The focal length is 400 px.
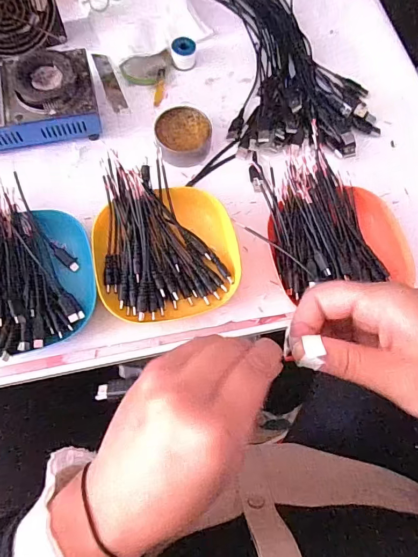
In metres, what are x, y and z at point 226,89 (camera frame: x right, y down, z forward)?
(0.022, -0.237, 0.502)

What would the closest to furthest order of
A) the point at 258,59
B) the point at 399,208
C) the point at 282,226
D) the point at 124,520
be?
the point at 124,520 < the point at 282,226 < the point at 399,208 < the point at 258,59

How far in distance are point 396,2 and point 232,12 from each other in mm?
564

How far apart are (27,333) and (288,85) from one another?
16.04 inches

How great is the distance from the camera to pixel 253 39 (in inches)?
20.48

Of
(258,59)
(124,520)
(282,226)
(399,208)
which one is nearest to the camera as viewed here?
(124,520)

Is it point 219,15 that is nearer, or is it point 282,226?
point 282,226

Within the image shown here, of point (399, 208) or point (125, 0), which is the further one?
point (125, 0)

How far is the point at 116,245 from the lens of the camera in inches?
15.64

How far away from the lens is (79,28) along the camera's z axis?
52.4 centimetres

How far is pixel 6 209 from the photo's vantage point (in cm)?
39.4

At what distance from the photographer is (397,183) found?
1.525 feet

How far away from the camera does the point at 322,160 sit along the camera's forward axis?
420 millimetres

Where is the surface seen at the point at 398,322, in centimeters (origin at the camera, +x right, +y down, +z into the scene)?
(10.0, 2.3, 21.3)

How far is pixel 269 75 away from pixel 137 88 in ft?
0.54

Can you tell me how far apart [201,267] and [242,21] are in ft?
1.16

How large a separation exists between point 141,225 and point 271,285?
0.15m

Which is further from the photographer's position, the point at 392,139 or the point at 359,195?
the point at 392,139

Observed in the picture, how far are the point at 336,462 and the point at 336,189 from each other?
0.27m

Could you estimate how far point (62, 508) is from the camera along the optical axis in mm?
217

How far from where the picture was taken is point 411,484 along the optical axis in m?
0.36

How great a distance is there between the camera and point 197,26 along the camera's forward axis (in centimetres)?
52.0

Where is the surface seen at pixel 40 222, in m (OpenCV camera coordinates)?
(-0.170, -0.056, 0.405)
